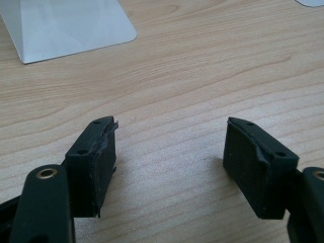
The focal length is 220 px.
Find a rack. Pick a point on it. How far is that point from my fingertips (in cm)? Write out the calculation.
Where the fingertips would meet: pixel (169, 134), depth ≈ 11.2 cm
Rack: pixel (65, 25), depth ≈ 17.7 cm
Forward = object depth − fingertip depth = 17.7 − 11.2 = 6.5 cm
Right of the fingertips ≈ -7.8 cm
Down from the fingertips ≈ -8.4 cm
Distance = √(forward² + right² + down²) = √(6.5² + (-7.8)² + (-8.4)²) = 13.2 cm
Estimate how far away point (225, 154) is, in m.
0.103
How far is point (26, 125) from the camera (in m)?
0.121
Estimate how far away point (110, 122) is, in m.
0.090
